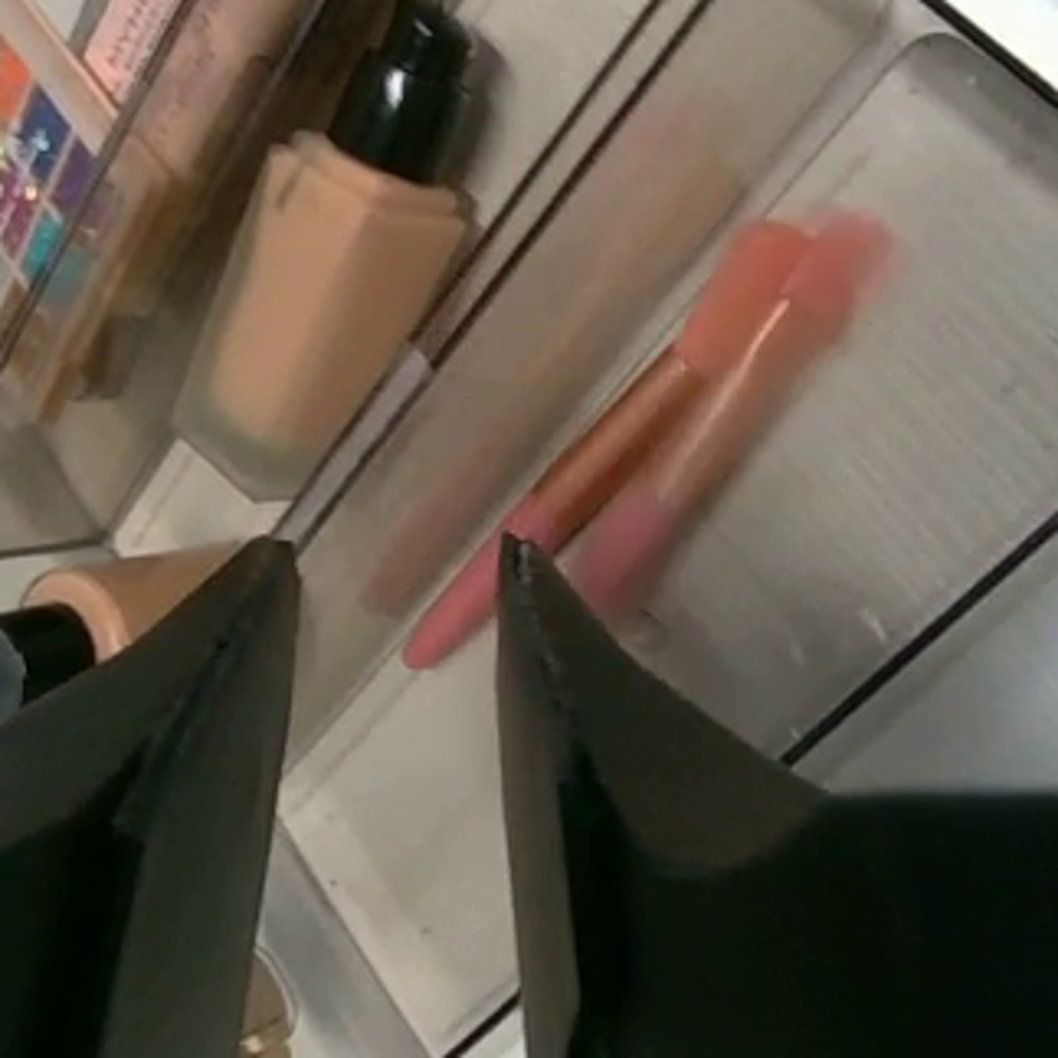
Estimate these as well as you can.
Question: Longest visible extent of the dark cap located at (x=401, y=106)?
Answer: 31 mm

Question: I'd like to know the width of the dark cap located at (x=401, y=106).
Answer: 21 mm

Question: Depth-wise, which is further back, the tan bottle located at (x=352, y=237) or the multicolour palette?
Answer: The multicolour palette

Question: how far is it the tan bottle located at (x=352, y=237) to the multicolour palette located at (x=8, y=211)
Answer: 87 mm

